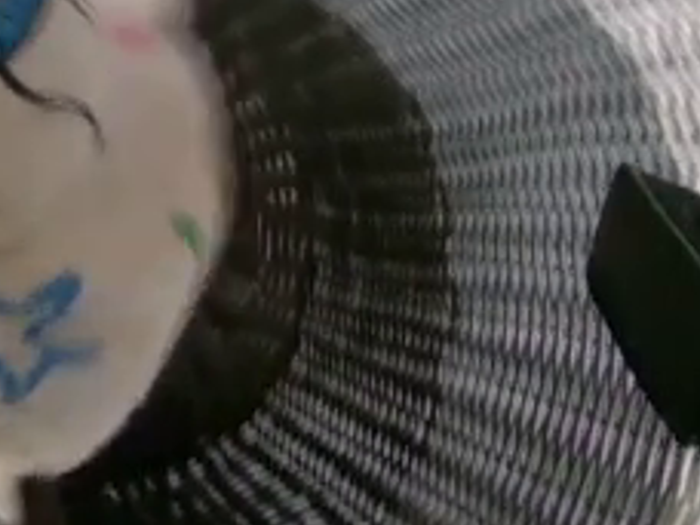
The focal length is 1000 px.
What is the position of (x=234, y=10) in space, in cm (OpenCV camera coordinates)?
(-6.4, -13.8, 53.9)

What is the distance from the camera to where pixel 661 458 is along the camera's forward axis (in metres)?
0.479

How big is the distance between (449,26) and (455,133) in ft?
0.251

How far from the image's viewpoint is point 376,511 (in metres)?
0.586

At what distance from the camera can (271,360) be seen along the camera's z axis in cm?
65.5

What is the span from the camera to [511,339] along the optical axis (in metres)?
0.548

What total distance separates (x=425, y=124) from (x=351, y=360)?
0.162m

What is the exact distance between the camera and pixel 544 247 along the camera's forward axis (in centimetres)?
52.0

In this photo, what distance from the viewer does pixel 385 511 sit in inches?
22.89

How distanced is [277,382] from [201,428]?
5.8 cm

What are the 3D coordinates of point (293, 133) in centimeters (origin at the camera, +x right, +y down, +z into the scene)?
(-3.6, -7.9, 60.8)

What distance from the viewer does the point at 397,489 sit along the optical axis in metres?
0.586

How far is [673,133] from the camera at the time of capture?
43.4 cm

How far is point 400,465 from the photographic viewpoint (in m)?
0.590

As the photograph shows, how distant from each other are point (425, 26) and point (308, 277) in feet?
0.721

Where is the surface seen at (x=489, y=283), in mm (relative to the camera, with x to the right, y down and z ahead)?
(71, 11, 555)
